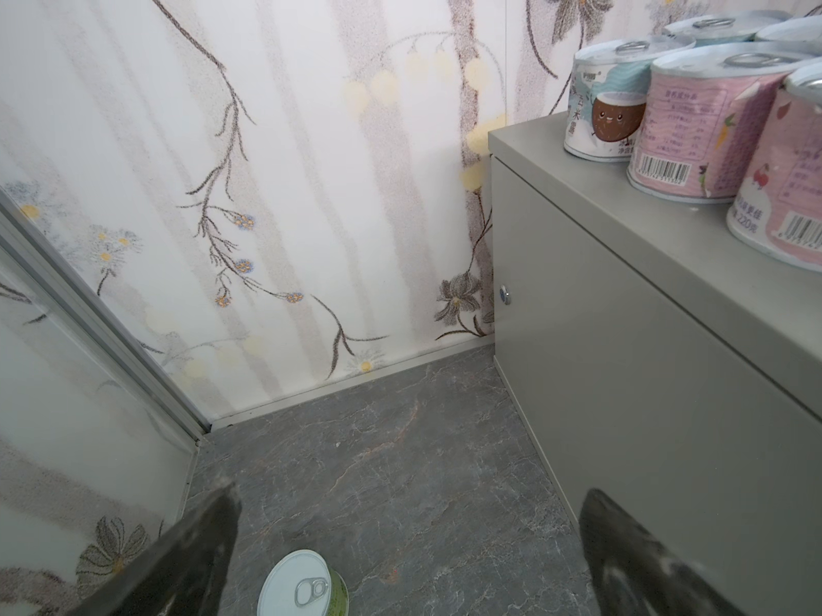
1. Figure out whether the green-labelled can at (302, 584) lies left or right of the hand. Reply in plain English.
The green-labelled can at (302, 584)? left.
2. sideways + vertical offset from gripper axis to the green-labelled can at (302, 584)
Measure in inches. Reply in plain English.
It's 4.1 inches to the left and 12.1 inches down in the gripper's frame.
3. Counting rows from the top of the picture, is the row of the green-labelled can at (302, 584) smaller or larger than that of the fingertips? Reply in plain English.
The row number is larger for the green-labelled can at (302, 584).
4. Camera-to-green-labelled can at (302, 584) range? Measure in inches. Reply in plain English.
It's roughly 13.8 inches from the lens.
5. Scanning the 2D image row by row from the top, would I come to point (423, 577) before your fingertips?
No.
